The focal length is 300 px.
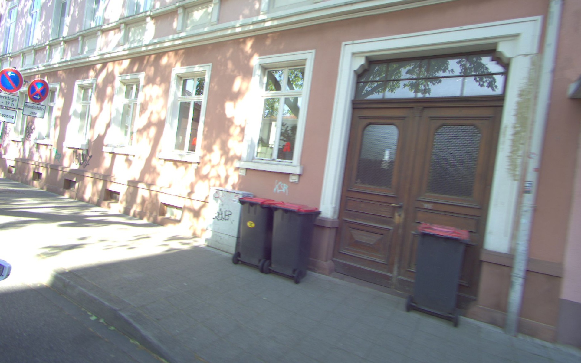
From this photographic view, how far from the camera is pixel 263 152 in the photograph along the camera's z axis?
5883 millimetres

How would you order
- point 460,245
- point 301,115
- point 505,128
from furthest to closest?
point 301,115 > point 505,128 > point 460,245

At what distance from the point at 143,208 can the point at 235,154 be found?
3.06 meters

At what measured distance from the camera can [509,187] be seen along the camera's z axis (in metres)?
3.65

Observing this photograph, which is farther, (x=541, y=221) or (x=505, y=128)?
(x=505, y=128)

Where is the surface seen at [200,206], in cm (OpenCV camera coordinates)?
(-193, 34, 631)

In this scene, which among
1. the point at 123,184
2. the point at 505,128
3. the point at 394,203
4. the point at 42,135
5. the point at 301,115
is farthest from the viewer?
the point at 42,135

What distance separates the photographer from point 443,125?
4276 millimetres

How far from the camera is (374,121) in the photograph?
15.7ft

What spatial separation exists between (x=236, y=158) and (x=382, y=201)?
2.93m

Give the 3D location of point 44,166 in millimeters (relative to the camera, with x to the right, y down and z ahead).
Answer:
(-8560, -772, 10350)

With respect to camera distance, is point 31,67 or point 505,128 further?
point 31,67

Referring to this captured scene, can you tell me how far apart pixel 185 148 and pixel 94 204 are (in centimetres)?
335

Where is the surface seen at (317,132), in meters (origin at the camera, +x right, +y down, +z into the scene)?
(0.44, -0.94, 5.06)

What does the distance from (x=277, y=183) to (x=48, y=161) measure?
9653mm

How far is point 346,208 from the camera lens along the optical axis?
496cm

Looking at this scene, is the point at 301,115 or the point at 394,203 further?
the point at 301,115

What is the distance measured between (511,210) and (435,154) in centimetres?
119

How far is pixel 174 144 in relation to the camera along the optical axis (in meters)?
7.22

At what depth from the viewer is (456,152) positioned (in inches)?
165

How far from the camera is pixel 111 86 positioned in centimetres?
861

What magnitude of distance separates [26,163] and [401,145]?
13370 mm

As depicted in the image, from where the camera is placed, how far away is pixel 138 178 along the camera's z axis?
25.0 ft
